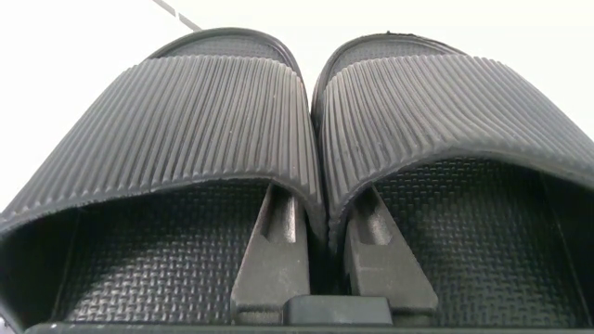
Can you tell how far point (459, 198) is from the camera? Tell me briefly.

The camera is 4 in from point (459, 198).

